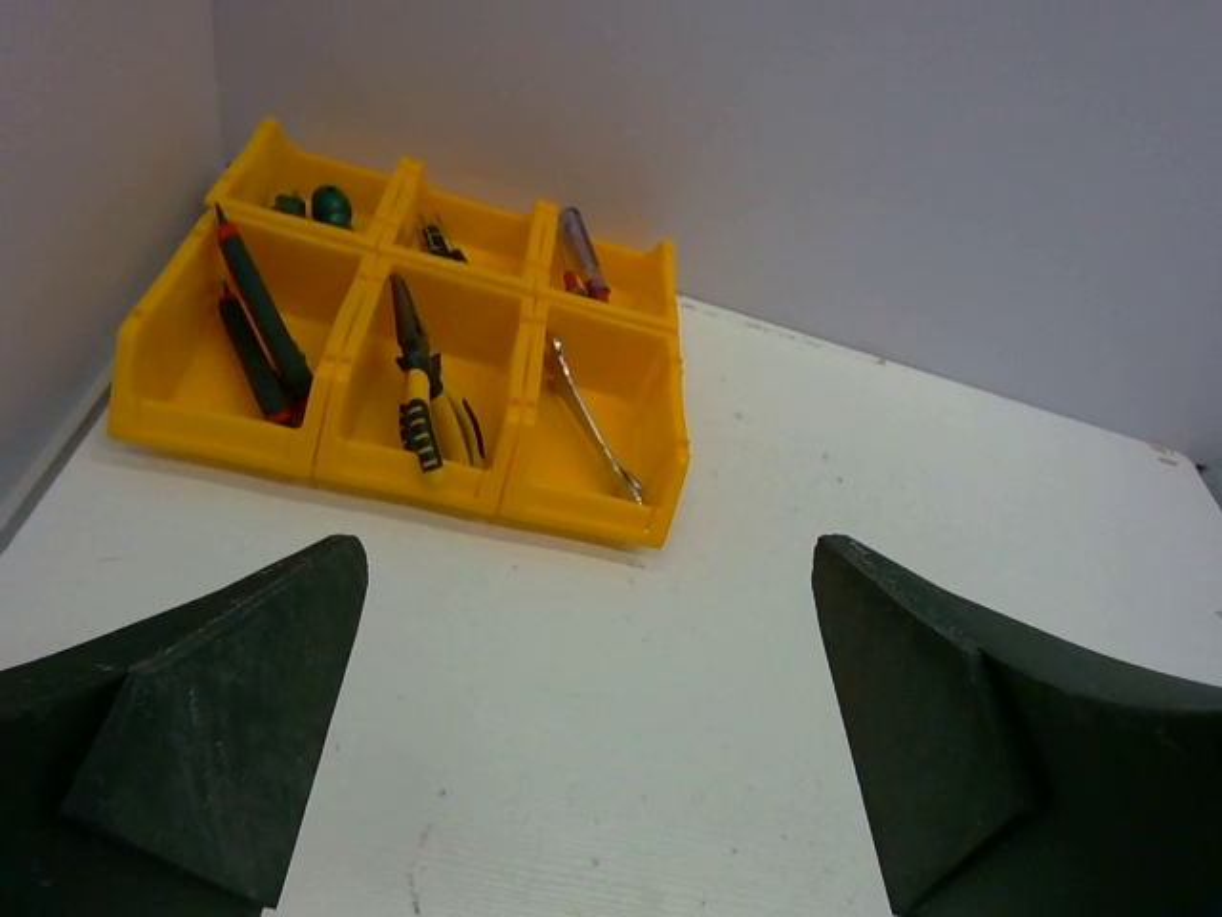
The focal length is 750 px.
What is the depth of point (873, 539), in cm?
63.5
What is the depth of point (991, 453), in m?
0.775
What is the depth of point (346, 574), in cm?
14.1
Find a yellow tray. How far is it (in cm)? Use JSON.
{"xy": [205, 392], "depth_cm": 50.1}
